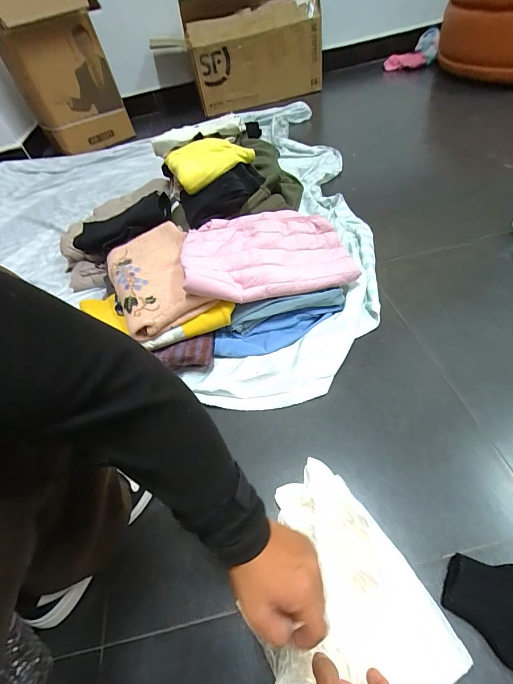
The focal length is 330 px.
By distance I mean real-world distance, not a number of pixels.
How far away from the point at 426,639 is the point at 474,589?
0.288ft

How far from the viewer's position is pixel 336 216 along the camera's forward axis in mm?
1010

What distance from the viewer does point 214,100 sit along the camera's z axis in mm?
2001

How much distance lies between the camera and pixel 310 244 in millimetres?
752

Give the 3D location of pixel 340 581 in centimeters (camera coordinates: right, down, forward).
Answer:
(10.2, 29.2, 40.6)

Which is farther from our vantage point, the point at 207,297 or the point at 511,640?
the point at 207,297

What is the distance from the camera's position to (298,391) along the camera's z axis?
629 mm

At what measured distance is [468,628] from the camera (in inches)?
15.20

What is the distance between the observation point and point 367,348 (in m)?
0.669

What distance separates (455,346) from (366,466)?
0.321 m

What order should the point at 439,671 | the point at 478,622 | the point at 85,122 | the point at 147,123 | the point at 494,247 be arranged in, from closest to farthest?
the point at 439,671 < the point at 478,622 < the point at 494,247 < the point at 85,122 < the point at 147,123

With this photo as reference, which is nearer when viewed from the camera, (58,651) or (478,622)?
(478,622)

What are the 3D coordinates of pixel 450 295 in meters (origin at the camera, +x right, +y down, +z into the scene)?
(0.442, -0.107, 0.759)

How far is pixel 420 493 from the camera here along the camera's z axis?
49.1 cm

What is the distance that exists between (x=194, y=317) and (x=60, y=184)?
143.4 cm

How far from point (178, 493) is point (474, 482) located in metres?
0.443

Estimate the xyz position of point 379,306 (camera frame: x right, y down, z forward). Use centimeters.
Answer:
(26.7, -7.7, 72.4)

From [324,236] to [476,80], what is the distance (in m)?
2.115

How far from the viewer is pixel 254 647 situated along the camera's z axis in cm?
39.9

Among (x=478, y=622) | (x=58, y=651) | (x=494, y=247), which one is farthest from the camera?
(x=494, y=247)

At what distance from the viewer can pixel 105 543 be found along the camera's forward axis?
1.361 feet

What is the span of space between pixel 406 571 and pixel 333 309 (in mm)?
471

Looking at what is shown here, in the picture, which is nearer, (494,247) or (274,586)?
(274,586)
